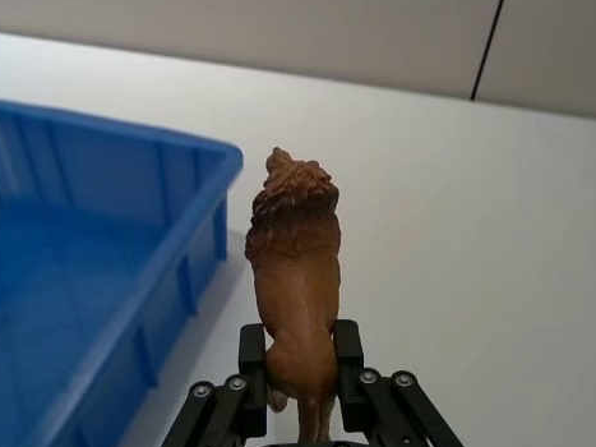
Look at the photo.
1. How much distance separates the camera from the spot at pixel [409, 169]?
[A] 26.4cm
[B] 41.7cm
B
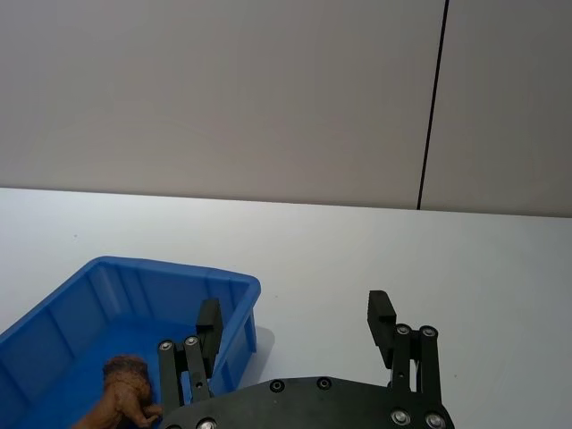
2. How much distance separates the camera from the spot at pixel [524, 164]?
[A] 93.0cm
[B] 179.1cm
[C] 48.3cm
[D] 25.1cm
C
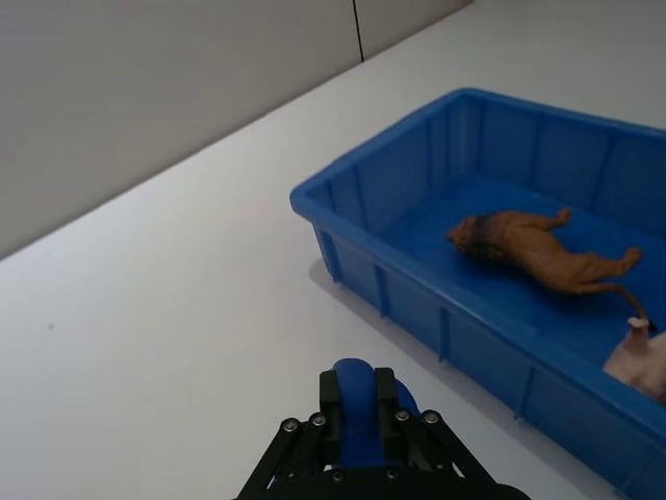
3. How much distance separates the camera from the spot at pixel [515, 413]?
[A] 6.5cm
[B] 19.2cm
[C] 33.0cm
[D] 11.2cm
B
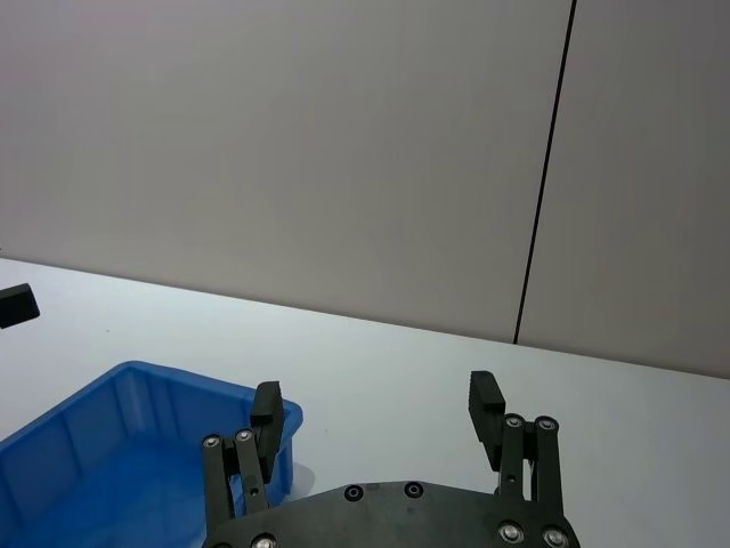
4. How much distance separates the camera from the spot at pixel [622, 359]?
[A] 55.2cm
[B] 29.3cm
A
